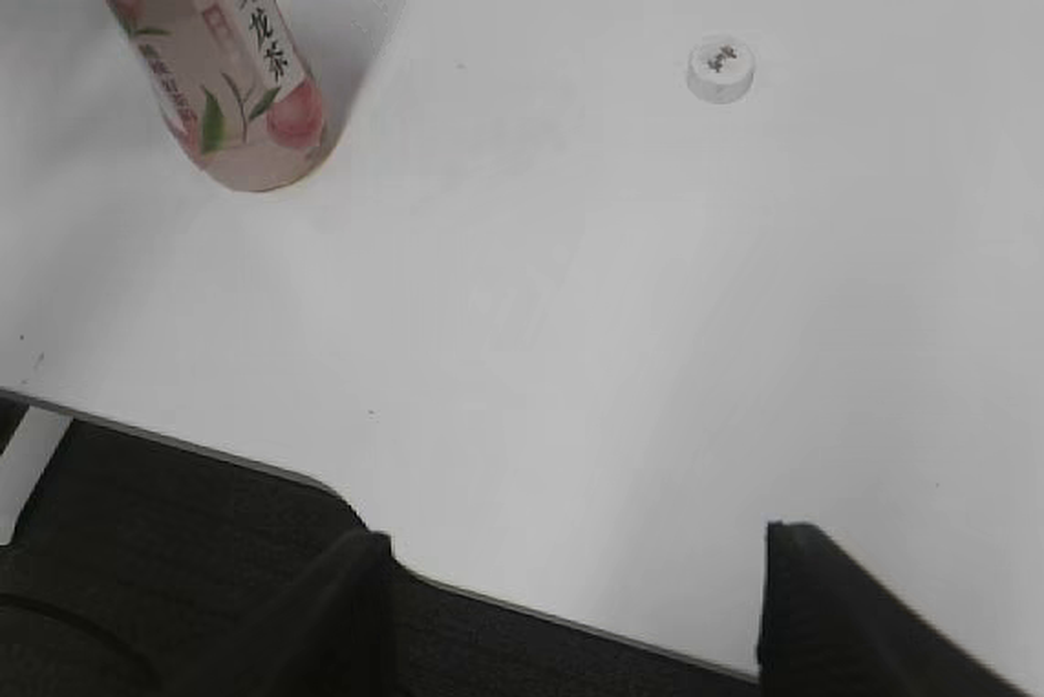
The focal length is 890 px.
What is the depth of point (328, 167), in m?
0.40
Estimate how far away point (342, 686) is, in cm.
9.7
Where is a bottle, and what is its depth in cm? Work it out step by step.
Pixel: (238, 92)
Endpoints: (162, 110), (295, 45)
Size in the image = sqrt((295 - 162)^2 + (110 - 45)^2) = 148 px
True size: about 5.7 cm
Distance = focal length * true size / size in the image = 890 * 5.7 / 148 = 34.3 cm
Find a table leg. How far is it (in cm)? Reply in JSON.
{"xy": [26, 456], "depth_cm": 120.3}
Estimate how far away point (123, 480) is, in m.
1.22
